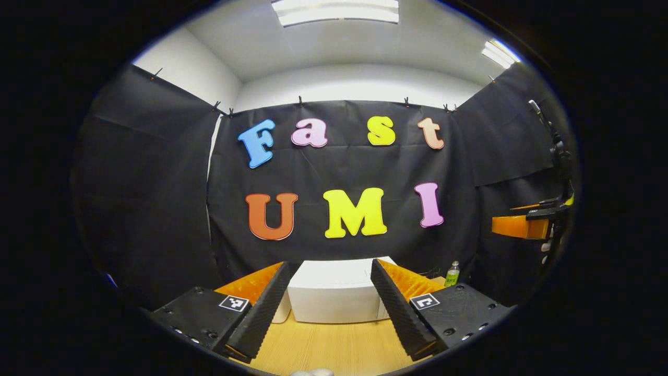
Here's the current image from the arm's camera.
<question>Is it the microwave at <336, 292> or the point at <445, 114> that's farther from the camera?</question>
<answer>point at <445, 114></answer>
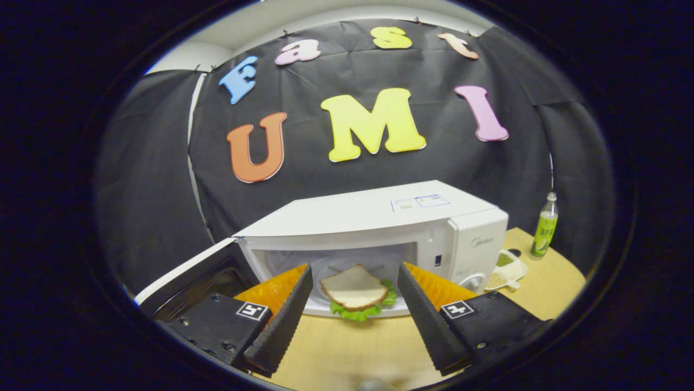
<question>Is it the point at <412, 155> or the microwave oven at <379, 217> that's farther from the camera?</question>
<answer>point at <412, 155></answer>
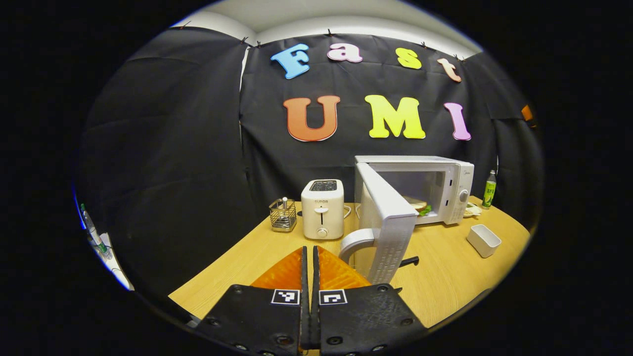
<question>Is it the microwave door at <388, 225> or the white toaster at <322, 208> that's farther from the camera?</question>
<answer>white toaster</answer>
